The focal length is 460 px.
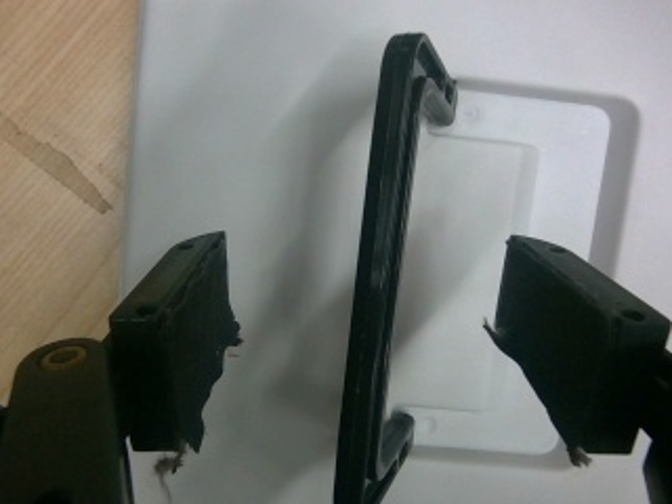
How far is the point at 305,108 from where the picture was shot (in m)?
0.133

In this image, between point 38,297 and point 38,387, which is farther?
point 38,297

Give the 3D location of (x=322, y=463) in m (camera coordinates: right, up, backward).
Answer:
(-0.004, -0.066, -0.143)

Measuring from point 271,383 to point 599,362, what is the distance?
95mm

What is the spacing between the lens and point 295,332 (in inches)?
5.51

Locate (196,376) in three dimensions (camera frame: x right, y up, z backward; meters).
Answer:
(-0.025, -0.023, -0.082)

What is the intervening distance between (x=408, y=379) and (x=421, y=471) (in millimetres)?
30

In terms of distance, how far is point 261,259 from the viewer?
0.137 metres

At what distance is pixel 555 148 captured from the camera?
5.34 inches

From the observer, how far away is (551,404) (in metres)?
0.085

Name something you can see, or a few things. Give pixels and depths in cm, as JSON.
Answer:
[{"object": "lid handle", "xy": [387, 261], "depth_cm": 9.1}]

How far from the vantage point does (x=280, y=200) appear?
0.135 metres

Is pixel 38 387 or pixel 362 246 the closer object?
pixel 38 387

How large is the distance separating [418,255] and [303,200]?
3.8 centimetres

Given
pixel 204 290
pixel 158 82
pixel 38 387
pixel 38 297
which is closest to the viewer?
pixel 38 387

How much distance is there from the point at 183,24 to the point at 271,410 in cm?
11.8

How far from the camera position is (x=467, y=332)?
0.139 metres

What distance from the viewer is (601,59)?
13.2 cm
